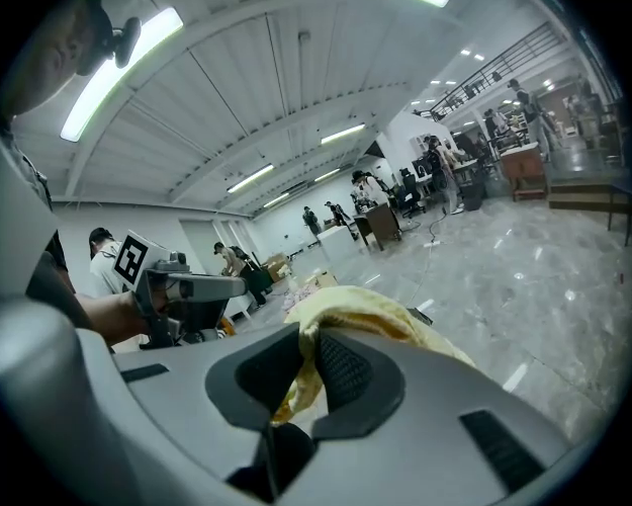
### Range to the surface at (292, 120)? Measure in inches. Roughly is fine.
84 in

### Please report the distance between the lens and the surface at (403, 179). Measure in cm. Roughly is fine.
359 cm

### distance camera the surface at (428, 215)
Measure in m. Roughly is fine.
2.98 m

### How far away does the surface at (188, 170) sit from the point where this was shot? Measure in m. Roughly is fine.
2.04 m

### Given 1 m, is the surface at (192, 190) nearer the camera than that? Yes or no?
no

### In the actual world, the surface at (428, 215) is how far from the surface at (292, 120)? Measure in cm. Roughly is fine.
335 cm

